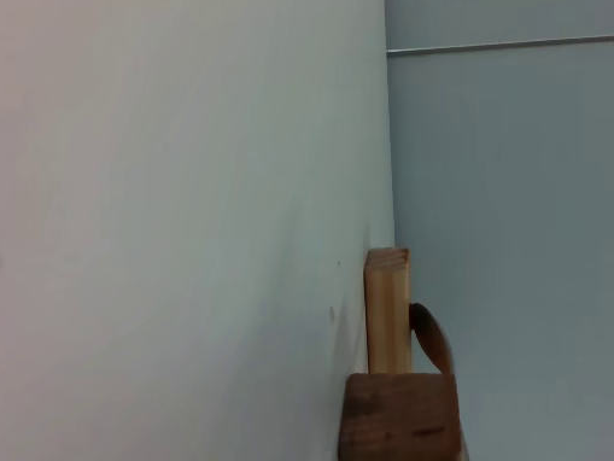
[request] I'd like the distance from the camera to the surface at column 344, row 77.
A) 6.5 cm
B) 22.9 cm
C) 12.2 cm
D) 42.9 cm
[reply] B)
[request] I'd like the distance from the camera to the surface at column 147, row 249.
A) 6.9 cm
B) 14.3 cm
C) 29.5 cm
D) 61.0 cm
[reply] A)
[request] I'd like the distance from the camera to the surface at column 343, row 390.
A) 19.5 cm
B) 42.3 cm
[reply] A)
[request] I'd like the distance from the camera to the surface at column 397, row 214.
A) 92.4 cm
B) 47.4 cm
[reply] B)
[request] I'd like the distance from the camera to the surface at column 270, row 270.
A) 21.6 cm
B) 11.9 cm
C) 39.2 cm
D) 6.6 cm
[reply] B)
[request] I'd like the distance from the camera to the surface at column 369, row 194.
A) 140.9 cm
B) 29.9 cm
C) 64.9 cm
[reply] B)
